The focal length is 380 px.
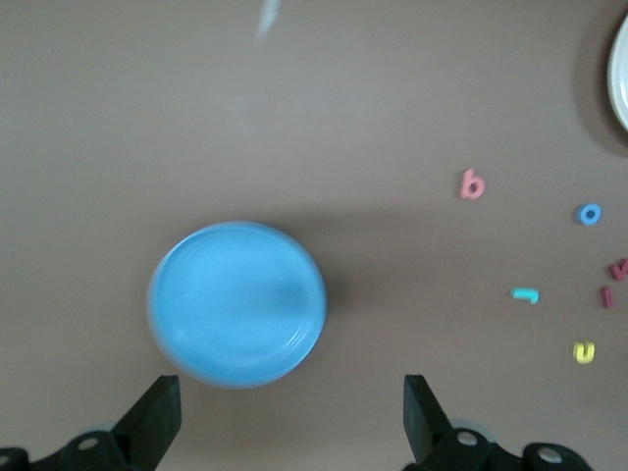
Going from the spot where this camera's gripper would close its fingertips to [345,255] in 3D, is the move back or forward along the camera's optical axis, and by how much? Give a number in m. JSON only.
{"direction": "forward", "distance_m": 0.292}

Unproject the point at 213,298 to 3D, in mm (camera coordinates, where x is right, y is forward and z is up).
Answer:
(-123, 452, -70)

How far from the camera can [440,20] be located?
1.330ft

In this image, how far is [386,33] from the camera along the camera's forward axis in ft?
1.331

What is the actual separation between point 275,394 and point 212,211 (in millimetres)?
248

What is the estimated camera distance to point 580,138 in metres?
0.440

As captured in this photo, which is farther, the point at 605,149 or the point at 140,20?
the point at 605,149

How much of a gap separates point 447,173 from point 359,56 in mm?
164

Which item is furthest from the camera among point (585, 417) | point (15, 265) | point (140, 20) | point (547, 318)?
point (585, 417)

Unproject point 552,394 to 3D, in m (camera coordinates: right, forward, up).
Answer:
(0.320, 0.510, -0.210)

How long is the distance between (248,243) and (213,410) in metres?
0.229

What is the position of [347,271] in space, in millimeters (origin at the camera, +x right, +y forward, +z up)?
(37, 461, -38)

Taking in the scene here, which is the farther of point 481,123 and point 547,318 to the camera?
point 547,318

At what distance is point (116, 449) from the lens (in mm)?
101

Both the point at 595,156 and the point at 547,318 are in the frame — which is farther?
the point at 547,318

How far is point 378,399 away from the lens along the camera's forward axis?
1.633ft

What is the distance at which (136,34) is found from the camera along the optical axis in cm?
39.4

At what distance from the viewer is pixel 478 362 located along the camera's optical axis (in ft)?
1.622

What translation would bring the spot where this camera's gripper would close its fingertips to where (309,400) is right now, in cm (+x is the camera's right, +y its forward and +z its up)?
(0.1, 32.9, -14.7)

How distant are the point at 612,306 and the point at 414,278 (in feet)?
0.879

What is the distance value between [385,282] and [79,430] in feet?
1.425

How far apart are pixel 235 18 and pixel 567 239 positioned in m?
0.463

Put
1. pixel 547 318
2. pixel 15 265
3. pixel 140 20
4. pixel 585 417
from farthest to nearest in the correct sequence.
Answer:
pixel 585 417 > pixel 547 318 > pixel 15 265 > pixel 140 20

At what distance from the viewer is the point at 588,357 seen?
49.8 centimetres

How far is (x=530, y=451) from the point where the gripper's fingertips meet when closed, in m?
0.094

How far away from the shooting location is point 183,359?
0.447 m

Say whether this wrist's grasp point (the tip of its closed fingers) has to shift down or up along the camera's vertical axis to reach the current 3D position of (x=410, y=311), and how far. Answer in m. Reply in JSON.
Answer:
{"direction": "down", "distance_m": 0.027}
